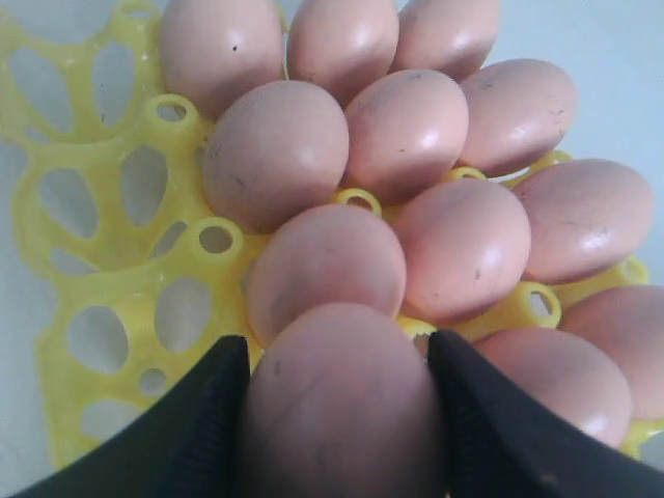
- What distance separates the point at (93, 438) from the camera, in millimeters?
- The camera is 125 millimeters from the point at (93, 438).
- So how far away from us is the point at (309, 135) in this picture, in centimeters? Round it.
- It's about 15 centimeters away.
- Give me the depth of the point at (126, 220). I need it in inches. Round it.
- 7 inches or so.
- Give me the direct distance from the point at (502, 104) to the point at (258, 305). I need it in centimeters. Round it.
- About 11 centimeters.
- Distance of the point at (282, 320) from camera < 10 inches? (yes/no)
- yes
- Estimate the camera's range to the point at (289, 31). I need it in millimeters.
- Depth: 198 millimeters.
